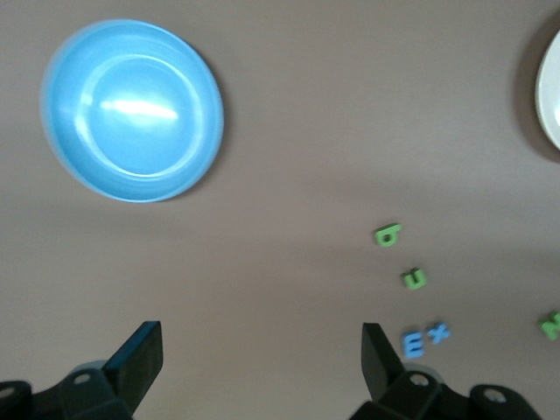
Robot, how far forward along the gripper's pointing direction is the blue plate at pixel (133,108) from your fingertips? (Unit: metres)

about 0.248 m

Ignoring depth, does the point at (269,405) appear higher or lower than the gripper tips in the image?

lower

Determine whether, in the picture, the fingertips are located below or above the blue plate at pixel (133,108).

below

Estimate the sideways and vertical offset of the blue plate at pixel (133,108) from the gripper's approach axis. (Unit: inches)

6.5 in left, 6.5 in up

